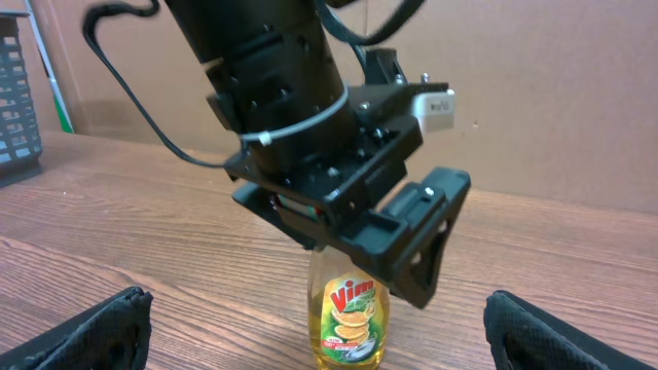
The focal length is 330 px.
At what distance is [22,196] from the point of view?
21.70 inches

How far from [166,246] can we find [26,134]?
15.63 inches

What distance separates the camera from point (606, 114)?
485 millimetres

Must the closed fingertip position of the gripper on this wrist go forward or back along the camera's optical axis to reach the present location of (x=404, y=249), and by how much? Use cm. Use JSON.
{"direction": "forward", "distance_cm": 3.3}

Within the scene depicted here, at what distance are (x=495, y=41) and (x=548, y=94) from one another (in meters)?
0.113

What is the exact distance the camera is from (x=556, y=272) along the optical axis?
391 millimetres

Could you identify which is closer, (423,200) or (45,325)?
(423,200)

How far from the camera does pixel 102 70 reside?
833 mm

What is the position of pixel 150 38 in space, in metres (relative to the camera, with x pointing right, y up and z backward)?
(-0.385, 0.319, -0.726)

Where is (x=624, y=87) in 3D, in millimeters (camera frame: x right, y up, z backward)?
(420, 135, -465)

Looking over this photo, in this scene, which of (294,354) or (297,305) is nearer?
(294,354)

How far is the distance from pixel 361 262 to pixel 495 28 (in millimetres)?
504

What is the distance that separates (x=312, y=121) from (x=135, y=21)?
788mm

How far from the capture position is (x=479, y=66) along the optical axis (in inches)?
20.31

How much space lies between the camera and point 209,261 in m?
0.405

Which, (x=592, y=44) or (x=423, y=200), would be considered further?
(x=592, y=44)

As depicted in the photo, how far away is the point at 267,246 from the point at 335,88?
0.324 metres

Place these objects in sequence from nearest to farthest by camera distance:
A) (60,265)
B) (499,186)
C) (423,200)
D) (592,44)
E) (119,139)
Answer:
(423,200) < (60,265) < (592,44) < (499,186) < (119,139)

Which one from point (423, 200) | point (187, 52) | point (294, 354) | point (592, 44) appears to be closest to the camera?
point (423, 200)

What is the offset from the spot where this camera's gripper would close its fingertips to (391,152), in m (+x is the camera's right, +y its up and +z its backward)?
(0.028, 0.048, -0.048)

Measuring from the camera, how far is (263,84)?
13.0 cm

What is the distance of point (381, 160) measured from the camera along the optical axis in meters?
0.140

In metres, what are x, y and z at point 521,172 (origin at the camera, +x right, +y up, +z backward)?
(0.329, 0.019, -0.557)

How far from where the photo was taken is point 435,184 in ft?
0.501

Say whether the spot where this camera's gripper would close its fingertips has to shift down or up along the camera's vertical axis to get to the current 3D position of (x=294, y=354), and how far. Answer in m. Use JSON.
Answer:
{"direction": "down", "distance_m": 0.115}

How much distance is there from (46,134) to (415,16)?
0.972 m

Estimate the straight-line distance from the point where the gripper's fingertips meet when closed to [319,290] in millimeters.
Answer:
135
